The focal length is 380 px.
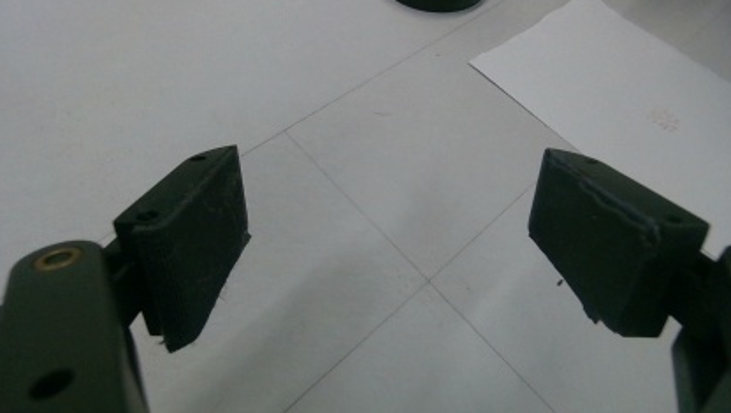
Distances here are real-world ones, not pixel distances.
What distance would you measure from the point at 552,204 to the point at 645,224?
1.05 inches

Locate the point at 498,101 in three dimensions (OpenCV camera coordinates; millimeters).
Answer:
(66, -53, 190)

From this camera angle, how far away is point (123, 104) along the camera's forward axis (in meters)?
0.175

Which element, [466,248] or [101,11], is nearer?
[466,248]

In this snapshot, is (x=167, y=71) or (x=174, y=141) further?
(x=167, y=71)

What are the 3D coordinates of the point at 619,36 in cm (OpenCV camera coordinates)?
(14.8, -9.9, 22.1)

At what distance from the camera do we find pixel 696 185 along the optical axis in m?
0.171

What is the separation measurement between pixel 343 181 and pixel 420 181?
0.033m

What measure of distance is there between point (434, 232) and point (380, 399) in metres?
0.064

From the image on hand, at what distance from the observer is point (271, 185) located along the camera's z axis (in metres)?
0.159

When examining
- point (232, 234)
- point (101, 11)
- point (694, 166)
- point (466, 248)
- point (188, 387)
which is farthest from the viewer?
point (101, 11)

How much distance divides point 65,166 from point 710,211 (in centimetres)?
27.6

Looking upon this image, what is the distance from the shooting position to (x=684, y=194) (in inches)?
6.63

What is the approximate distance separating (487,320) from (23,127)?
21.0cm

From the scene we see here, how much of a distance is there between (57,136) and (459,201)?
0.176 m

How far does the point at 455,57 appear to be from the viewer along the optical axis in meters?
0.204

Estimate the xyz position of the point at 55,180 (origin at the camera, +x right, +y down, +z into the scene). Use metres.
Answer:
(-0.127, -0.011, 0.154)

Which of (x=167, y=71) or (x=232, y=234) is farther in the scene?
(x=167, y=71)

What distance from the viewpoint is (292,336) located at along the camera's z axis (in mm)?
130

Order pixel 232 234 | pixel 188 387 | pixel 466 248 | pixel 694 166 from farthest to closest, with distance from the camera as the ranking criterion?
pixel 694 166
pixel 466 248
pixel 188 387
pixel 232 234

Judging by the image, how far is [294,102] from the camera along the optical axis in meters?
0.182

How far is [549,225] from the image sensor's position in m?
0.096

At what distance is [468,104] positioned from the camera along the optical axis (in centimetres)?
18.8
